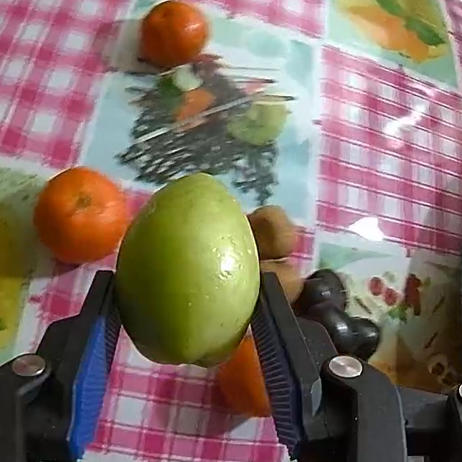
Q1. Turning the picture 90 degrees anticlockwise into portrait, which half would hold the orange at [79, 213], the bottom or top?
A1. bottom

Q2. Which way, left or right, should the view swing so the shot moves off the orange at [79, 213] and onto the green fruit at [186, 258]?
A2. right

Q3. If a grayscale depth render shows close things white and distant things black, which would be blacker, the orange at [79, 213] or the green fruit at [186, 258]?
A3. the orange

